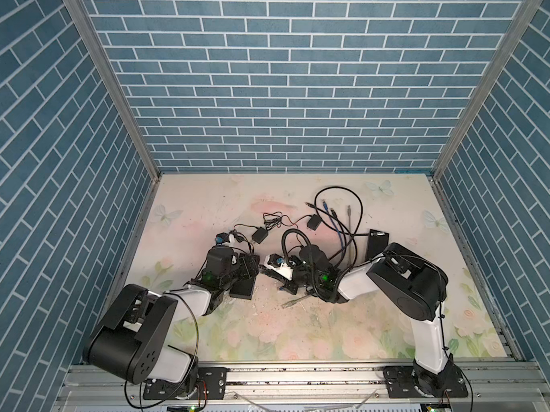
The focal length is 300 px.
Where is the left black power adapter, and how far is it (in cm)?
(261, 234), 103.0 cm
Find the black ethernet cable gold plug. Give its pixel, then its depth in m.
(315, 207), 1.116 m
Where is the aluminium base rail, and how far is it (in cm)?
(224, 398), 73.3 cm
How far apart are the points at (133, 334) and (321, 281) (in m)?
0.459
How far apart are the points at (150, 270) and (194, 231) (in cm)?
19.2
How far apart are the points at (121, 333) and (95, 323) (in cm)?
56.7
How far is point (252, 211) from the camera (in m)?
1.119
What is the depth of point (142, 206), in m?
1.191
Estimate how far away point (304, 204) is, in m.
1.141
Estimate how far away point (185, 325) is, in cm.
85.1
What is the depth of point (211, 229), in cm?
106.5
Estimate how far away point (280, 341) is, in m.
0.826
